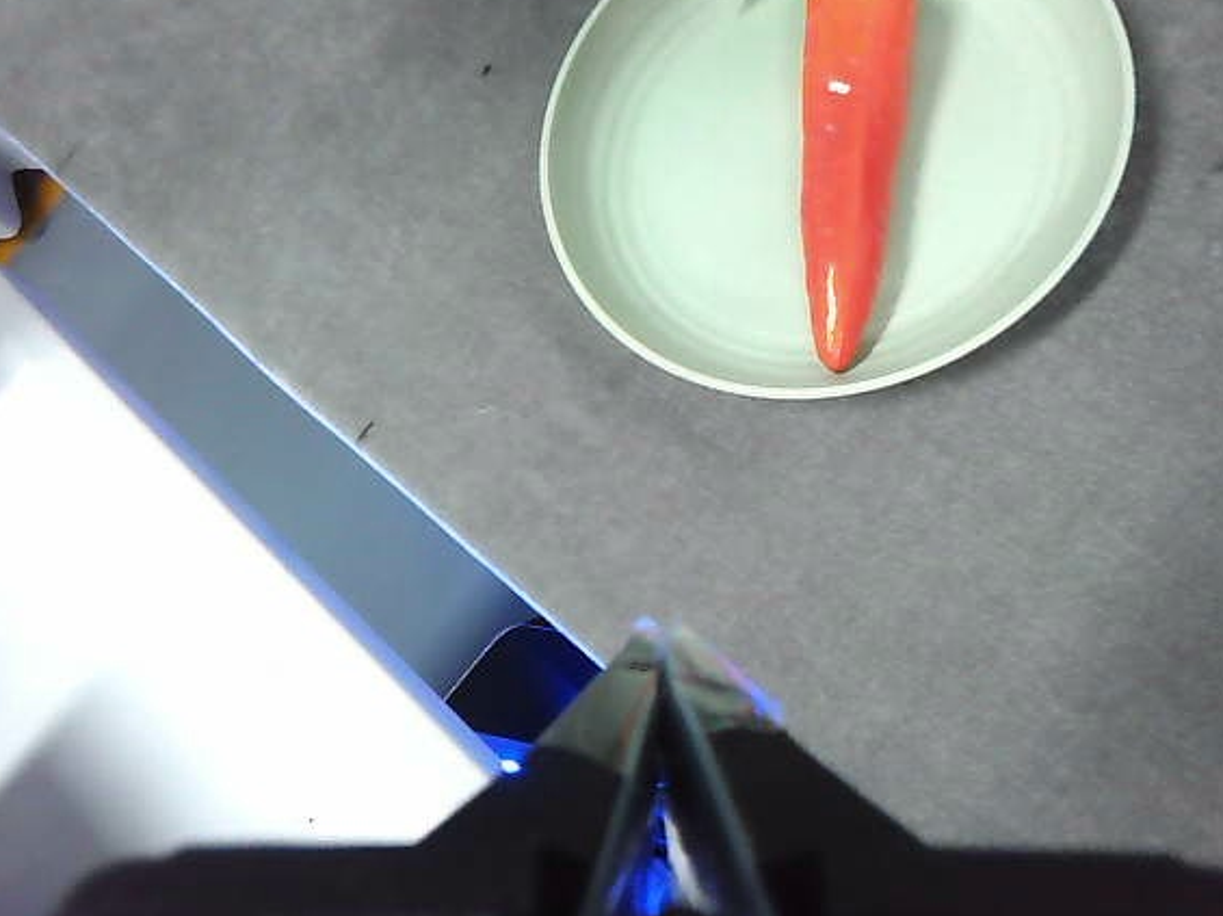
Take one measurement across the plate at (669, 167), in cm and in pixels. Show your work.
Real size ~ 19.6 cm
Opposite edges: (540, 175), (1122, 175)
Apparent size = 1122 - 540 = 582 px
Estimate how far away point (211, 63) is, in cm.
44.7
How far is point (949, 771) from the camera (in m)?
0.295
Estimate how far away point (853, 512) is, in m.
0.322
